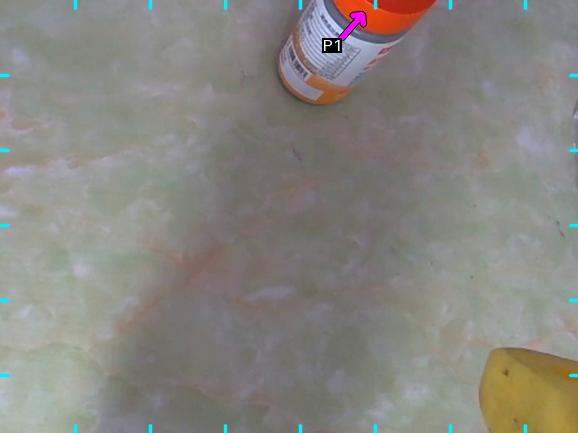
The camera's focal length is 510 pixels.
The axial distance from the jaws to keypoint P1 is 0.177 meters.
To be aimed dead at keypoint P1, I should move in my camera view up.
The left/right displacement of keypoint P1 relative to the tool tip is 0.061 meters right.
